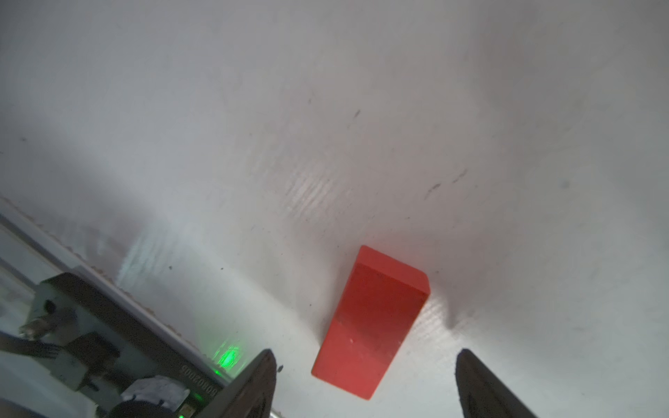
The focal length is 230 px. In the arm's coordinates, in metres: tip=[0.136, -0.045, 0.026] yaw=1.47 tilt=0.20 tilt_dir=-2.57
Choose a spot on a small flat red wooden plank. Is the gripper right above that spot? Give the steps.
Small flat red wooden plank: pixel (372, 318)
Going straight down, the gripper lands at: (354, 345)
Gap right in the image ~ 0.008 m
Gap up in the image ~ 0.014 m
Image right, in the arm's axes = (cos(yaw), sin(yaw)) = (cos(1.47), sin(1.47)) = (0.101, 0.995)
Image up, in the arm's axes = (-sin(yaw), cos(yaw)) = (-0.995, 0.101)
Move = gap right * image right + gap up * image up = 0.008 * (0.101, 0.995) + 0.014 * (-0.995, 0.101) = (-0.013, 0.009) m
Target = tip + move = (0.136, -0.045) + (-0.013, 0.009) = (0.123, -0.036) m
Length of the move = sqrt((-0.013)**2 + 0.009**2) = 0.016 m
Lined up (within 0.02 m)? 0.016 < 0.02, so yes
